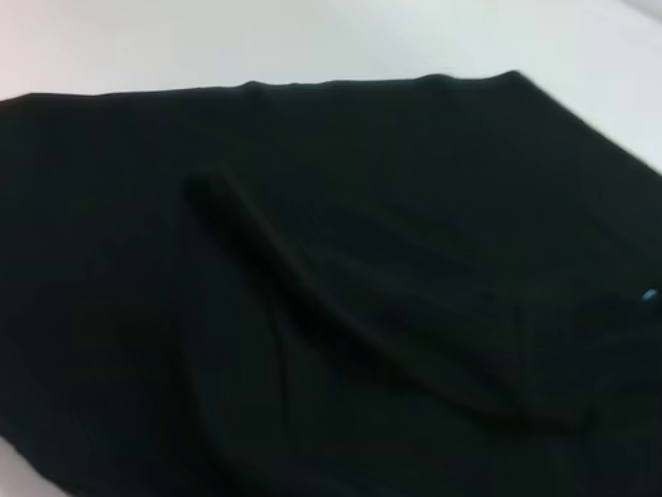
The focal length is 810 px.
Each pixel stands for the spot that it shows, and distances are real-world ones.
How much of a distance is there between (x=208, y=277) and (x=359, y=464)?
0.368 ft

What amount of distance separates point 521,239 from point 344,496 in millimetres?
247

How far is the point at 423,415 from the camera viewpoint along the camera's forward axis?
0.341m

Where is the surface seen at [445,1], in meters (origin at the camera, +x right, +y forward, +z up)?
(0.118, 0.847, 0.254)

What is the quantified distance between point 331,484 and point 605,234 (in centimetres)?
30.6

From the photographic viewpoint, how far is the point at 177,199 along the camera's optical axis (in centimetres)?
40.8

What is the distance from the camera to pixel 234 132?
48.8 cm

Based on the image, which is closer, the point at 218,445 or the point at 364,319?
the point at 218,445

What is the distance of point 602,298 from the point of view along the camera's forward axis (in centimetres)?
45.7

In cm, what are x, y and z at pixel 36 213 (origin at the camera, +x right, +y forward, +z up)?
(-13.4, 37.1, 1.6)

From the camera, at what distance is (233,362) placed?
328 mm

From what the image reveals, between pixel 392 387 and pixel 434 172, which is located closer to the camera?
pixel 392 387

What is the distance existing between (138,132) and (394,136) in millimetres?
175

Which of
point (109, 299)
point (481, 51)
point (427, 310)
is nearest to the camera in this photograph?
point (109, 299)

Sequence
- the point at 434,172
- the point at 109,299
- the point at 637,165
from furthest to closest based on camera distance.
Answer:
the point at 637,165 → the point at 434,172 → the point at 109,299

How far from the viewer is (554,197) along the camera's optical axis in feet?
1.792

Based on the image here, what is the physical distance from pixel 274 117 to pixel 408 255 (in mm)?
141

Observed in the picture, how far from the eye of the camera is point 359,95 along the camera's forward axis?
0.580 meters

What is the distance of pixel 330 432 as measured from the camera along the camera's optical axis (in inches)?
12.56

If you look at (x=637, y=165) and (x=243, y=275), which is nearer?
(x=243, y=275)

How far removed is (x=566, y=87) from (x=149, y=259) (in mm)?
502

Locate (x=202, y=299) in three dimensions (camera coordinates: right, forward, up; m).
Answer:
(-0.056, 0.352, -0.022)

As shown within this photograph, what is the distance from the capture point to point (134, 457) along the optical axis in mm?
281
